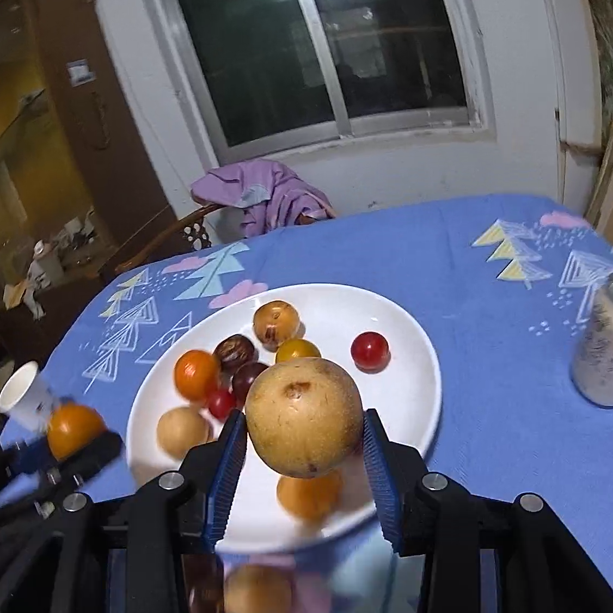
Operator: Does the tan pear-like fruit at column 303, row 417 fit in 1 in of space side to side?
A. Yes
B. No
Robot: B
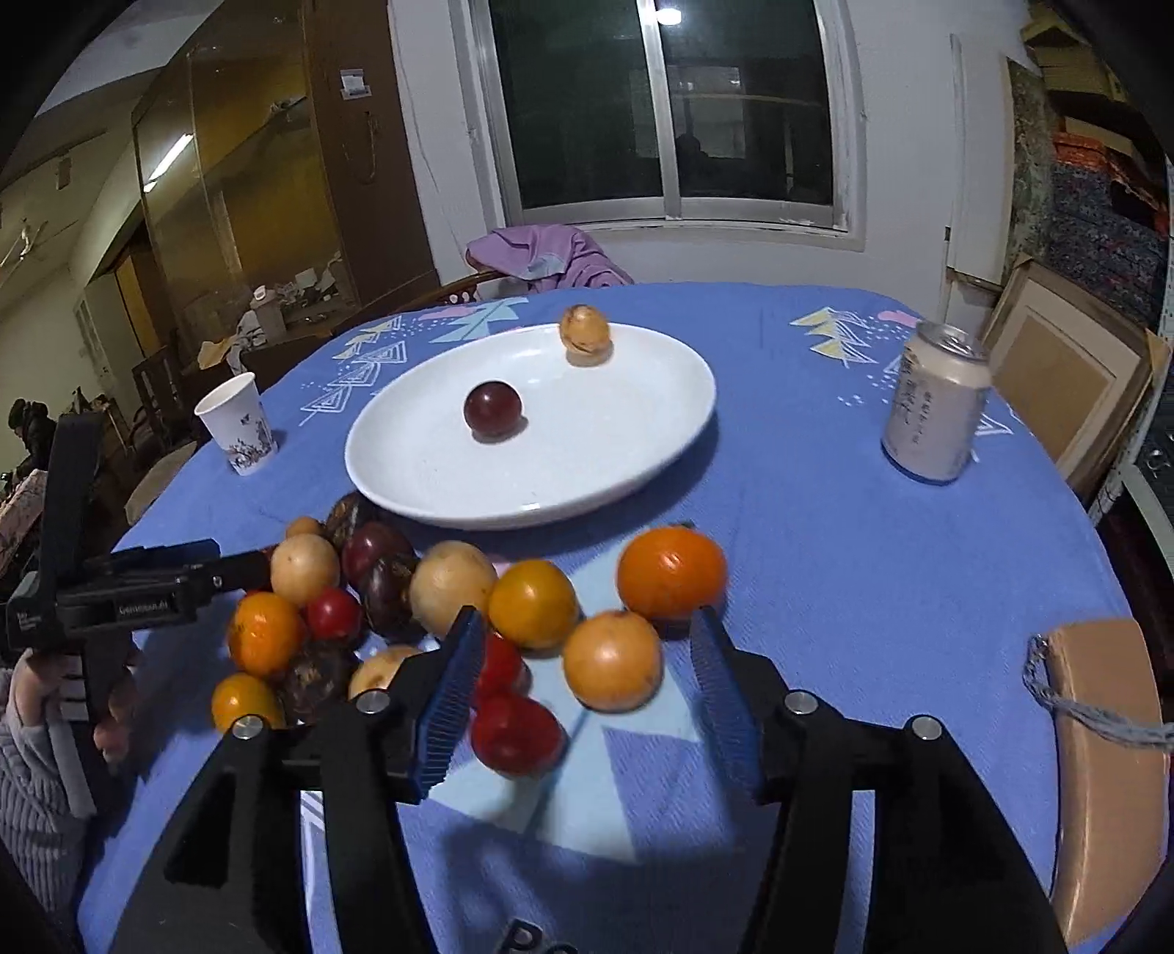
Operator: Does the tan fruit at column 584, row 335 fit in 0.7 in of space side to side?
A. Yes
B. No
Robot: B
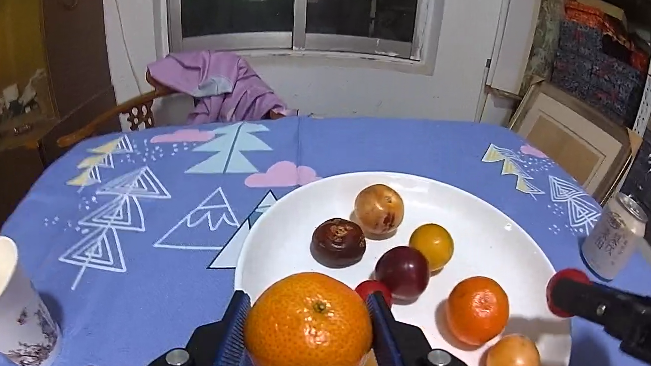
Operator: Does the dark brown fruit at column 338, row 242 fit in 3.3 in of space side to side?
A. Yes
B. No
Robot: A
